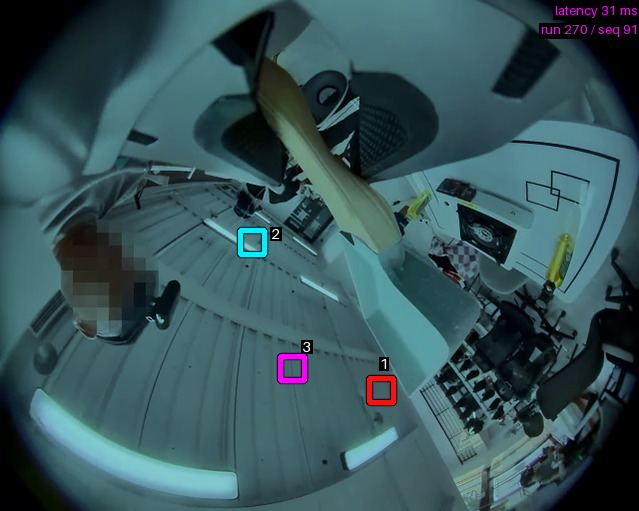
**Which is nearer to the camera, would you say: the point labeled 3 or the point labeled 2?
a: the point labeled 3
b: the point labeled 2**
a

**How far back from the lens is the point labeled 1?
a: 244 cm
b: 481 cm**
a

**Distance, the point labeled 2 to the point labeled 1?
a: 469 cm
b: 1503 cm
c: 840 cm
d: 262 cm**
a

